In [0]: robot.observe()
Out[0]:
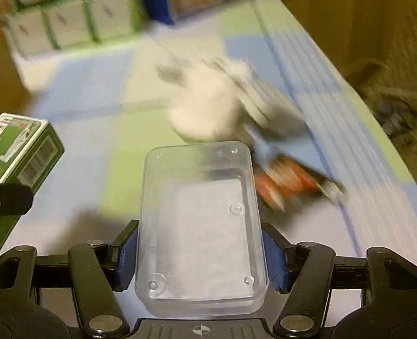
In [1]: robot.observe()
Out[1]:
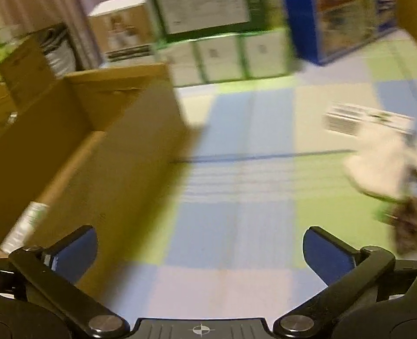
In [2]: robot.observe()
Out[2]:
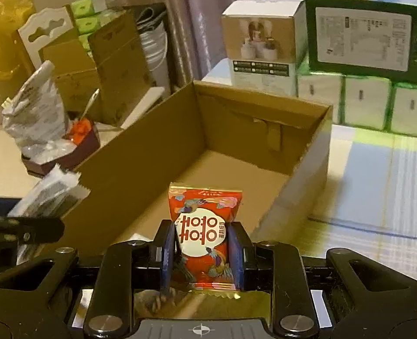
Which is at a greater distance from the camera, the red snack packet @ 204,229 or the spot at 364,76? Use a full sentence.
Between the red snack packet @ 204,229 and the spot at 364,76, the more distant from the lens is the spot at 364,76.

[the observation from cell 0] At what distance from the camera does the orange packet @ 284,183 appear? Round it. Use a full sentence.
From the lens, the orange packet @ 284,183 is about 26 cm away.

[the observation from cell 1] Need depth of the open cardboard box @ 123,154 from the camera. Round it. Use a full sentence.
The distance from the camera to the open cardboard box @ 123,154 is 37 cm.

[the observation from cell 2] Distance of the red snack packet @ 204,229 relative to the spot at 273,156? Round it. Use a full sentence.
The estimated distance from the red snack packet @ 204,229 to the spot at 273,156 is 34 cm.

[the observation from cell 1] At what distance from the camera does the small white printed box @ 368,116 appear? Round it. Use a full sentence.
In camera coordinates, the small white printed box @ 368,116 has a depth of 42 cm.

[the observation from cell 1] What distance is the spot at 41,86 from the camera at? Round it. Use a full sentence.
The scene depth at the spot at 41,86 is 135 cm.

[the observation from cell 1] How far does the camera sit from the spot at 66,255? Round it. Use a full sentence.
Measured from the camera, the spot at 66,255 is 10 cm away.

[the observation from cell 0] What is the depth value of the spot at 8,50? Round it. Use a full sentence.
The spot at 8,50 has a depth from the camera of 39 cm.

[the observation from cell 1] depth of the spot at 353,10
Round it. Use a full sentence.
The camera sees the spot at 353,10 at a depth of 55 cm.

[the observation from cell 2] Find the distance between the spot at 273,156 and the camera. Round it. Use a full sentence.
Looking through the camera, the spot at 273,156 is about 47 cm away.

